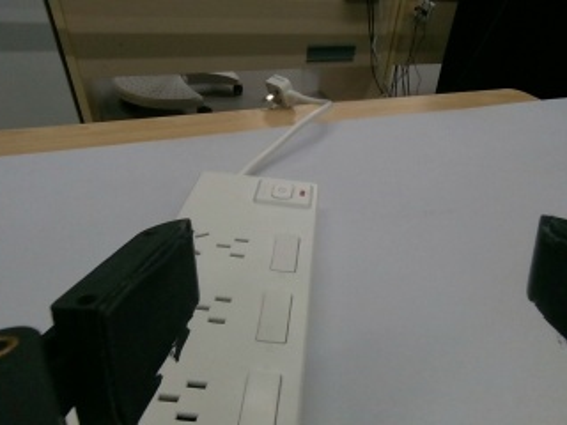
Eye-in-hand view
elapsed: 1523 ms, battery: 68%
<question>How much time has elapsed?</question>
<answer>1523 ms</answer>
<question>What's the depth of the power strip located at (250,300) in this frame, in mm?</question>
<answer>193</answer>
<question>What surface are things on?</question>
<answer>A pale tabletop with a wooden edge</answer>
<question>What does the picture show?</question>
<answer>A white power strip with switches lies on a pale tabletop between dark gripper fingers, with its cord and plug reaching the table's wooden edge.</answer>
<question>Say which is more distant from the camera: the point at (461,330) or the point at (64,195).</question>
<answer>point at (64,195)</answer>
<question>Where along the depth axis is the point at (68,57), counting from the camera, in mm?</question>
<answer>1219</answer>
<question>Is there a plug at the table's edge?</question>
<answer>Yes, a white plug is lying at the far edge of the table.</answer>
